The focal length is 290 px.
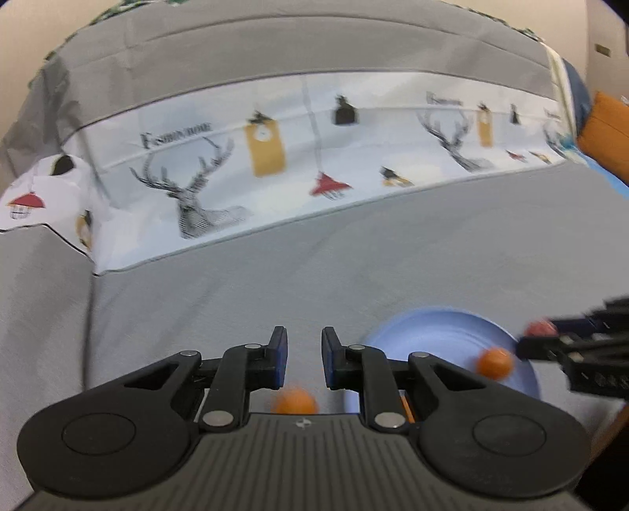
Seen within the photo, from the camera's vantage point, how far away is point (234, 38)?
41.2 cm

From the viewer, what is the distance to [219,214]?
490 millimetres

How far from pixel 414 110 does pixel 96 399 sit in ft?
2.354

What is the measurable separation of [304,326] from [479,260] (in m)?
0.271

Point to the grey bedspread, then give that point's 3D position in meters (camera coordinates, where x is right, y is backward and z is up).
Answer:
(236,283), at (-0.092, -0.372, -0.024)

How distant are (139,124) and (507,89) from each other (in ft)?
3.249

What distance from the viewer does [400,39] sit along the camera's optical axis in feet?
1.630

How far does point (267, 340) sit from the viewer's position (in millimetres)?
309

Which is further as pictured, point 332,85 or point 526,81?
point 526,81

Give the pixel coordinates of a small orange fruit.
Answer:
[296,401]

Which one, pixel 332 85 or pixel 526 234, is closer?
pixel 526 234

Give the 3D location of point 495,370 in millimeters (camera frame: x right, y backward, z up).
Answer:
(183, -231, -103)

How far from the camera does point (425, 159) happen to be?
24.14 inches

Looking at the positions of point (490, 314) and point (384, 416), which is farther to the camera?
point (490, 314)

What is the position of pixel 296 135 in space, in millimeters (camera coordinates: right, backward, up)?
(-22, -517, 243)

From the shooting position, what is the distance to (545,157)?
704mm

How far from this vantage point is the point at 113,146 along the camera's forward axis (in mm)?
413

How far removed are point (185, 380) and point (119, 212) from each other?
0.516 metres

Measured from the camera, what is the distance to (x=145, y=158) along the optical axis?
449 millimetres
